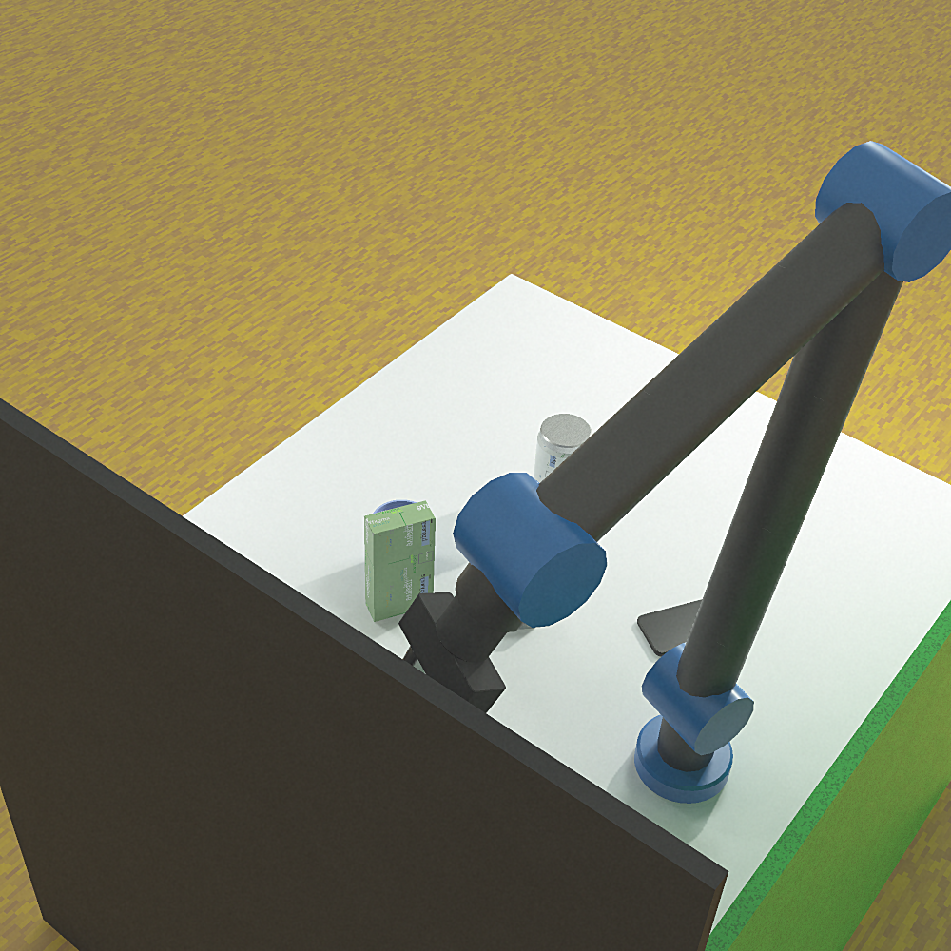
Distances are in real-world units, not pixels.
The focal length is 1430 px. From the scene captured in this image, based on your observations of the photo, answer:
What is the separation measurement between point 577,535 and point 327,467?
41.76 inches

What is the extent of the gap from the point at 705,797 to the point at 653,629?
0.915ft

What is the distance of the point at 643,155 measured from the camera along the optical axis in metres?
4.16

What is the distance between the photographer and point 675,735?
174.3cm

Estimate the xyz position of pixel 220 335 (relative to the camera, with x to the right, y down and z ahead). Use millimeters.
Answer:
(-620, -341, 3467)

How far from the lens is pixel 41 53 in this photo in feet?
14.62

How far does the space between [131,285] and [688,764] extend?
2.31 m

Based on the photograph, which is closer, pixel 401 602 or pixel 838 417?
pixel 838 417

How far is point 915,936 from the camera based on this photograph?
237.7 cm

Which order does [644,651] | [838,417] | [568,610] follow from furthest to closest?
[644,651] > [838,417] > [568,610]

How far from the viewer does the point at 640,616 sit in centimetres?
199.8

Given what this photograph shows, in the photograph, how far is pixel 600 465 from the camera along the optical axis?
1.22m

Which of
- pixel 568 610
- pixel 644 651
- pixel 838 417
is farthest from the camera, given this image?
pixel 644 651

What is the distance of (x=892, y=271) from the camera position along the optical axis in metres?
1.30

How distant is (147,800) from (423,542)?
19.04 inches

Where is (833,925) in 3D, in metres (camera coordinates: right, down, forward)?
(0.502, 0.632, 2.001)

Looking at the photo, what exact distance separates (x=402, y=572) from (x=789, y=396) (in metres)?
0.68

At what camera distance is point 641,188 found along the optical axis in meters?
4.03

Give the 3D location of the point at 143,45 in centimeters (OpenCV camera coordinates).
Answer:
(-105.4, -136.4, 452.4)

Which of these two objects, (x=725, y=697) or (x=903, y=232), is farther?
(x=725, y=697)

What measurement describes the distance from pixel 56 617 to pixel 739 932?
0.80 meters

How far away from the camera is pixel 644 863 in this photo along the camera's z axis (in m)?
1.09
